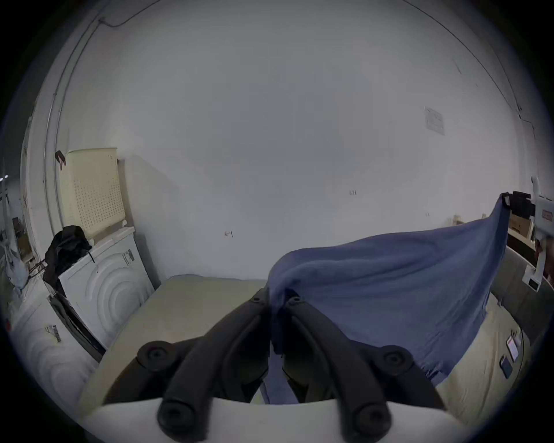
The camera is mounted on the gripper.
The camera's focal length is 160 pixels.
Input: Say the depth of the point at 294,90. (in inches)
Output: ~23.1 inches
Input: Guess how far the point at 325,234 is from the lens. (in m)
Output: ~0.803 meters
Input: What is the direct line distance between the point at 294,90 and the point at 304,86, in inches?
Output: ~2.3 inches
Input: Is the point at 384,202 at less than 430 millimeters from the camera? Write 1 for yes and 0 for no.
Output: 0
